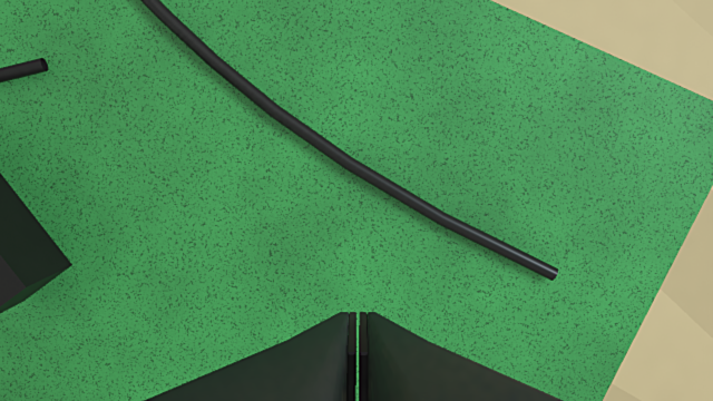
### Is the spot at pixel (534, 375) to the gripper's left or to its right?
right

### How far laterally do the gripper fingers have to travel to be aligned with the spot at pixel (164, 372)?
0.103 meters to the left

### How far does the arm still need to advance before the fingertips are even with the spot at pixel (673, 367)?
0.183 meters

### Is the spot at pixel (673, 367) on the gripper's right or left side?
right

